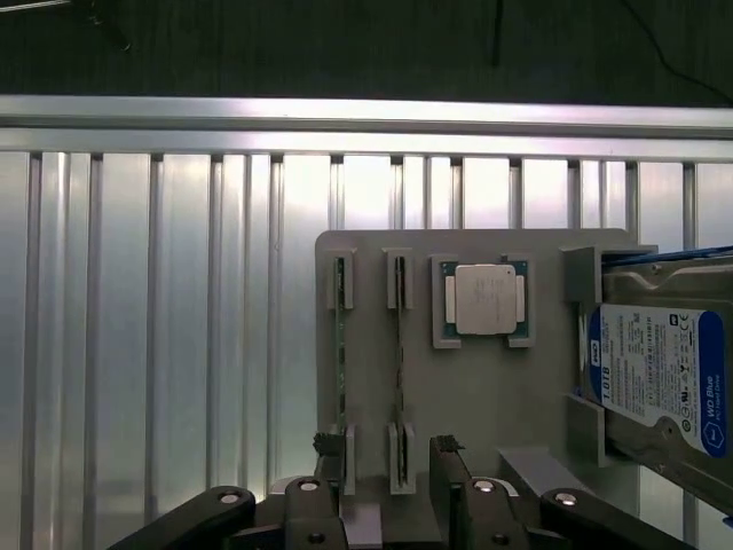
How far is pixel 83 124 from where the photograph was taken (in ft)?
0.99

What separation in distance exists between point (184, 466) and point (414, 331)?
0.17m

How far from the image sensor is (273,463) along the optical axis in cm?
29.3

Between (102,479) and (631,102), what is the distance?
1382mm

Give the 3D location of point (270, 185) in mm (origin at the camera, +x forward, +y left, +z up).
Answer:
(301, 63, 64)

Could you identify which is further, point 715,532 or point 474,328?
point 715,532

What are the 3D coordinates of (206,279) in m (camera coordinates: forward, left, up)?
(0.296, 0.104, 0.001)

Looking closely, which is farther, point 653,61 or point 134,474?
point 653,61

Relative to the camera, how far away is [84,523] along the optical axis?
29.1 cm

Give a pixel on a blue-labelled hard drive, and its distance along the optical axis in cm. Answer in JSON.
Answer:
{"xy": [659, 384], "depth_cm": 21.1}

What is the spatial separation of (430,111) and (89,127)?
230 mm

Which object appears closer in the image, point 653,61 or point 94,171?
point 94,171

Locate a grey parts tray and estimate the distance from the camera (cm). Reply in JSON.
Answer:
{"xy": [481, 401], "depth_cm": 28.9}

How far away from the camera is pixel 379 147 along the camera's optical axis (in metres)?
0.30

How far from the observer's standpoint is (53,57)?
3.704 ft

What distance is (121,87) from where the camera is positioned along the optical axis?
112.8 cm

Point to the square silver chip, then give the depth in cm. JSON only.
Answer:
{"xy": [487, 298], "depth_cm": 27.8}

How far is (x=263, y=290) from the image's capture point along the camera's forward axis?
29.6cm

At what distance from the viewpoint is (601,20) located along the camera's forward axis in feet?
3.90

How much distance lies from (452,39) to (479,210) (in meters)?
1.05
